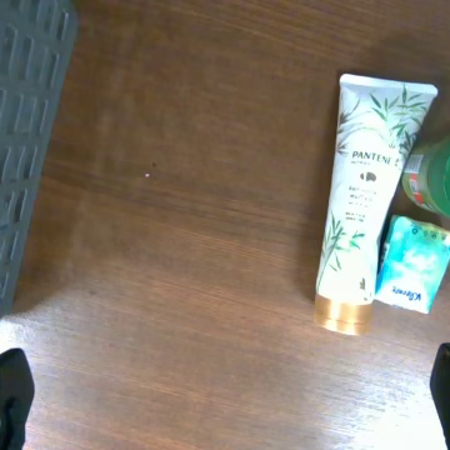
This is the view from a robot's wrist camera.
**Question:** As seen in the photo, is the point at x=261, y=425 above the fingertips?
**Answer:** no

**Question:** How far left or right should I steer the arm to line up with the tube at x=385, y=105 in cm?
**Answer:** right 12.1

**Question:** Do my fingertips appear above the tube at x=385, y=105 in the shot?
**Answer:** no

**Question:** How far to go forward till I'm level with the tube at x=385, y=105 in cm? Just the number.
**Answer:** 26.5

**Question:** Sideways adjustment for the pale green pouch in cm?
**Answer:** right 15.5

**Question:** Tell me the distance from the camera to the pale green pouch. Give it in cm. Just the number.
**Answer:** 33.5

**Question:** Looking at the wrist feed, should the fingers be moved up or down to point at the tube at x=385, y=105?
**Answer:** up

